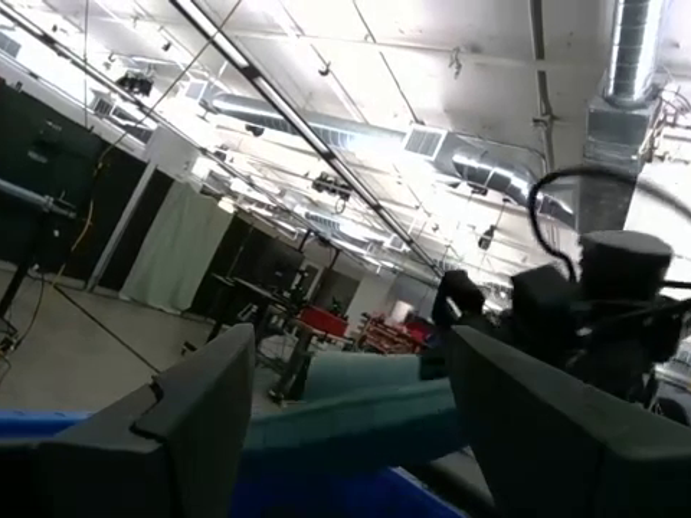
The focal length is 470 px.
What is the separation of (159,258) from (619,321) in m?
5.428

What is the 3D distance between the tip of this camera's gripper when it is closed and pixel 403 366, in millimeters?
257

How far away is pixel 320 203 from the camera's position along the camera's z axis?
5.857m

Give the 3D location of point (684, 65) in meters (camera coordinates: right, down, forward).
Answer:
(1.722, -0.987, 2.502)

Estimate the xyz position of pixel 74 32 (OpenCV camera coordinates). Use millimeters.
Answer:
(-2775, -2320, 4546)

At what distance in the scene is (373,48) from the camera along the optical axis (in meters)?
3.472

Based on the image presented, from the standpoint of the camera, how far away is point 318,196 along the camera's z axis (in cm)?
585.5

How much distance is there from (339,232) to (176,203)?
198.2cm

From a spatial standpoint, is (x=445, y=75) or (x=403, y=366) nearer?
(x=403, y=366)

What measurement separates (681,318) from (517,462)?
39.1 centimetres

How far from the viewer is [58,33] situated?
4432mm

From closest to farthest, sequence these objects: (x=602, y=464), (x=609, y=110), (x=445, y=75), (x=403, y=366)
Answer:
(x=602, y=464) → (x=403, y=366) → (x=609, y=110) → (x=445, y=75)

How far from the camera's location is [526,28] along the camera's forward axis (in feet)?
8.891

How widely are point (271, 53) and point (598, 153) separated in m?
2.799

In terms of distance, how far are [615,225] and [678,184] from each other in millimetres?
437

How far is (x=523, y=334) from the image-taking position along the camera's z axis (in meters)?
0.368

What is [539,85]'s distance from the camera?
3.078 meters

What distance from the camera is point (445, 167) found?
382.4 centimetres

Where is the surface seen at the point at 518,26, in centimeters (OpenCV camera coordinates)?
(98.1, -132.4, 272.9)

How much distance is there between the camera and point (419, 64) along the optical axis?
11.215ft

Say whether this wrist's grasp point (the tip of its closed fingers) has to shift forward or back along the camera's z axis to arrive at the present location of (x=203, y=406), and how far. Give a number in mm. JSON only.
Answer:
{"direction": "back", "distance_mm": 43}

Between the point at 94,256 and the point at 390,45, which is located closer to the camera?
the point at 390,45

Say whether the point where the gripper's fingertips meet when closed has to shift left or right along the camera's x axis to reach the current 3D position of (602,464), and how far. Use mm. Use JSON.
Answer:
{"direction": "right", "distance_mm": 31}

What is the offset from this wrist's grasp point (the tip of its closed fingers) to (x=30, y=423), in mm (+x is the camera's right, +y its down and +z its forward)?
(-229, 99, 207)

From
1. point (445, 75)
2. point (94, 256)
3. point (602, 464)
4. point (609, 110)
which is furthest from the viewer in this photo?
point (94, 256)

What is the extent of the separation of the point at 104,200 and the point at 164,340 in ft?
5.506

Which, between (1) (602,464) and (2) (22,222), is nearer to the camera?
(1) (602,464)
